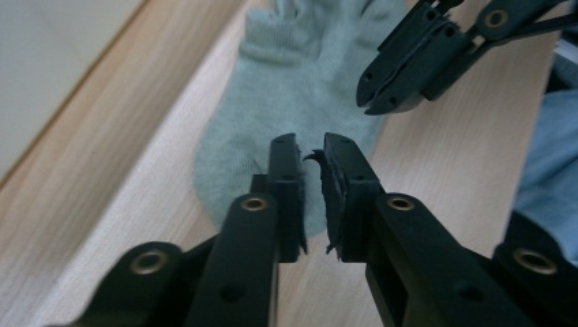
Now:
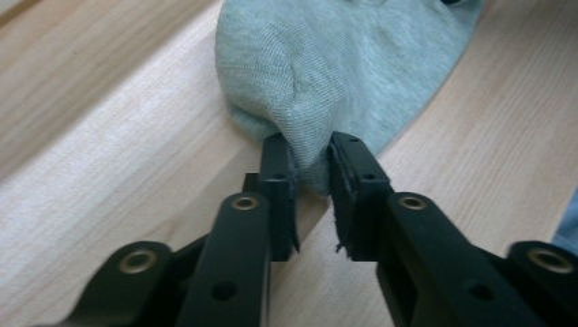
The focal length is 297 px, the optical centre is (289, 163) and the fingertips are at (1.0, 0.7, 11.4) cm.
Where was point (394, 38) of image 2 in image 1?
[337, 85]
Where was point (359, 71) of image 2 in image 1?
[319, 117]
